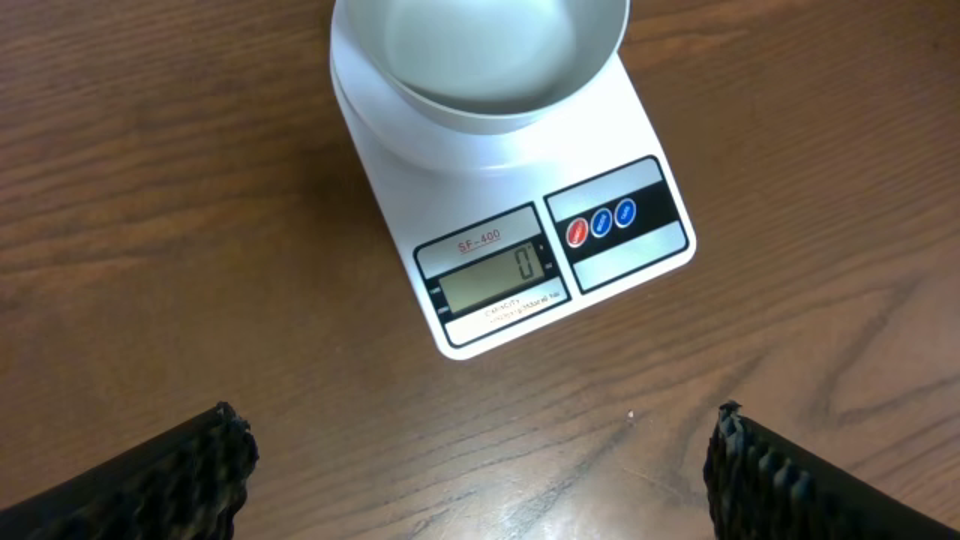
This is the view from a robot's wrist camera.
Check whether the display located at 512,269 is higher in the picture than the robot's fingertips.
Yes.

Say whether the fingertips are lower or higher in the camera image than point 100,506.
Higher.

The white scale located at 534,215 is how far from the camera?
Around 0.253m.

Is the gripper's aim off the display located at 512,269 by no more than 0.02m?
No.

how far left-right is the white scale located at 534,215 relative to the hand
Right: 0.027m.

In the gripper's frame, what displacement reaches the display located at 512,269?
Right: 0.015m / down: 0.037m / forward: 0.154m.

